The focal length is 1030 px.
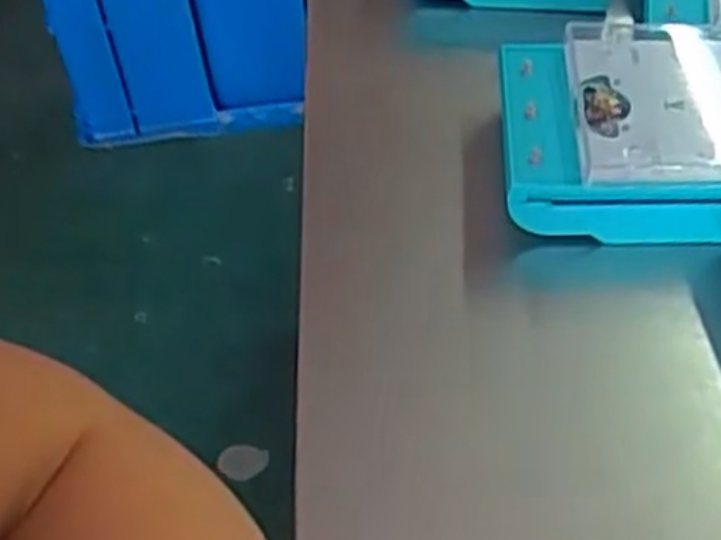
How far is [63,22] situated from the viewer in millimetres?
1549

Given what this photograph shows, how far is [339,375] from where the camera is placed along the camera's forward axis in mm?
474

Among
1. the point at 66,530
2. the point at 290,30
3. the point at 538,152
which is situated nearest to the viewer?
the point at 66,530

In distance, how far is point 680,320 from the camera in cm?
39.9

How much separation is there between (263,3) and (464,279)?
3.602 feet

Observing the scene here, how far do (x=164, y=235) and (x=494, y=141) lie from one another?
1.141 m

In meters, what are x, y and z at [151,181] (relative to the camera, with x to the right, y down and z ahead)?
(-0.301, -0.131, 1.598)

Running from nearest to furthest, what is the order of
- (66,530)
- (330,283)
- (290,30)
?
(66,530), (330,283), (290,30)

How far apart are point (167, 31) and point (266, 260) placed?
0.360m

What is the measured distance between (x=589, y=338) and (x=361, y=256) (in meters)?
0.110

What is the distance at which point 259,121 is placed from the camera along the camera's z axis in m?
1.573

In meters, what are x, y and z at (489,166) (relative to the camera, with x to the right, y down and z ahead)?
(0.059, -0.047, 0.471)

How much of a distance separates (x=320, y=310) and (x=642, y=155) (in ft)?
0.519

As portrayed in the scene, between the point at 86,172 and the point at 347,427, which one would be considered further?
the point at 86,172

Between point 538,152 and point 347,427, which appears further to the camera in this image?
point 347,427

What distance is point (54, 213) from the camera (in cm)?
167.0

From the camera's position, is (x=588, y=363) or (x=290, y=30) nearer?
(x=588, y=363)

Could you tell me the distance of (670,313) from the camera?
0.406 metres

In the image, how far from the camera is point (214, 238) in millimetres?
1513

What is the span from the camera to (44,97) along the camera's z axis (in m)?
1.627

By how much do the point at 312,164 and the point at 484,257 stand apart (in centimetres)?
9.7

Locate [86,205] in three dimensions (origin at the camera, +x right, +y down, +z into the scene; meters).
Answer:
(-0.401, -0.096, 1.634)

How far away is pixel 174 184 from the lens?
5.212ft
